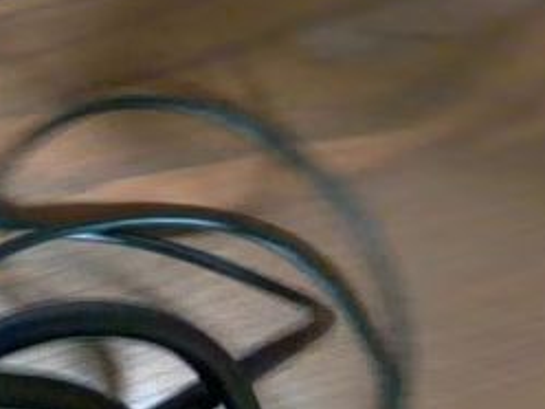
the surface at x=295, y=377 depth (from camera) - 22.0 cm
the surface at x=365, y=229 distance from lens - 22.5 cm
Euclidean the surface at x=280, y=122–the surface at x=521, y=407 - 11.6 cm
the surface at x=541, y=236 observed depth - 23.6 cm
